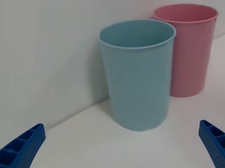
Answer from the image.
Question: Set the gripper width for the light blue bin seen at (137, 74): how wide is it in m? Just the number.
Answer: 0.140

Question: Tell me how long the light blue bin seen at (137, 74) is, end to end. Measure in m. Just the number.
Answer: 0.267

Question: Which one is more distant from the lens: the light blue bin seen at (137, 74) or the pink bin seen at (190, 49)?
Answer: pink bin

